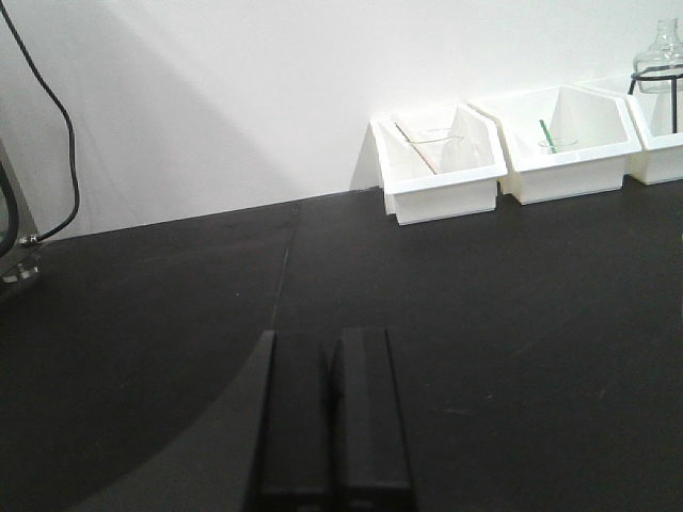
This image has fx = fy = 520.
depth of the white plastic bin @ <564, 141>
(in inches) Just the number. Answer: 32.2
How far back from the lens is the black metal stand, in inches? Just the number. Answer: 27.1
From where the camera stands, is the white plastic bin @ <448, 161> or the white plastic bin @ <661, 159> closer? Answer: white plastic bin @ <661, 159>
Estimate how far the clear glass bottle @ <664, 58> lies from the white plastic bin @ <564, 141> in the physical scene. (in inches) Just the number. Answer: 6.9
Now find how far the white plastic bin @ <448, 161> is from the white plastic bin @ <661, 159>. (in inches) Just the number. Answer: 11.1
